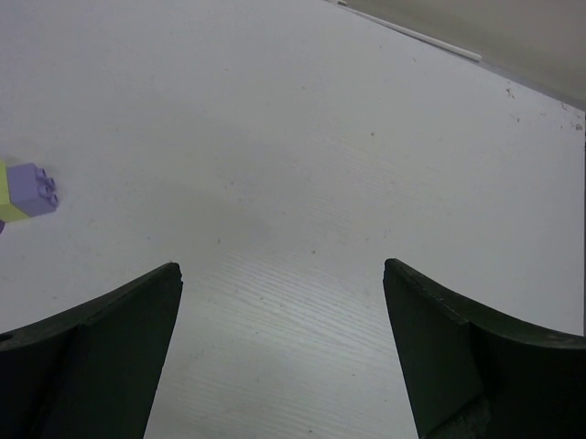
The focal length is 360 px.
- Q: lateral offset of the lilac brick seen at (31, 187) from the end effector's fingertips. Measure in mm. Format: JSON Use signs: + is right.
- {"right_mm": -202}
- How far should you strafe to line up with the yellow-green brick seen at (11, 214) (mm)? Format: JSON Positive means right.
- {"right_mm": -223}
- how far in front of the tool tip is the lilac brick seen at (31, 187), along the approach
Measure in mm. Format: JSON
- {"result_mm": 122}
